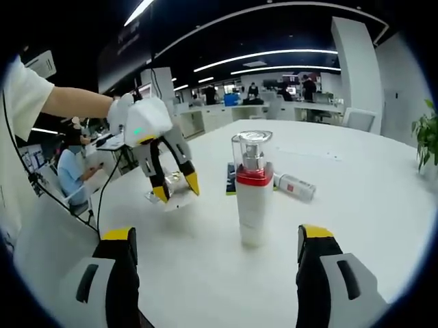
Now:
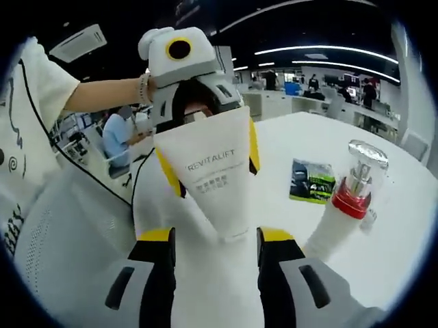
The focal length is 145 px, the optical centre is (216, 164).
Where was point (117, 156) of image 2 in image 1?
[74, 193]
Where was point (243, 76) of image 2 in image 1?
[184, 95]
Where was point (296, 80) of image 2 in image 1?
[236, 91]
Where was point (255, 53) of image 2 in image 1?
[194, 70]
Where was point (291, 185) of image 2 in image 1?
[227, 184]
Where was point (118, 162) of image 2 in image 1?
[76, 200]
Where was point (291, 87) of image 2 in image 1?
[230, 98]
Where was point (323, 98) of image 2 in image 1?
[262, 103]
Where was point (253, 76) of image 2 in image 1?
[194, 93]
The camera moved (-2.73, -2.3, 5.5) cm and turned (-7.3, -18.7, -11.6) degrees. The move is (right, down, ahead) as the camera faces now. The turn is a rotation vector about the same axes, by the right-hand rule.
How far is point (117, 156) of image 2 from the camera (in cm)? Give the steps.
In image 1: (74, 193)
Lens distortion: too large to triangulate
Depth: about 115.9 cm
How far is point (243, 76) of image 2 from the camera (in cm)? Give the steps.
In image 1: (184, 95)
Lens distortion: too large to triangulate
Depth: about 460.5 cm
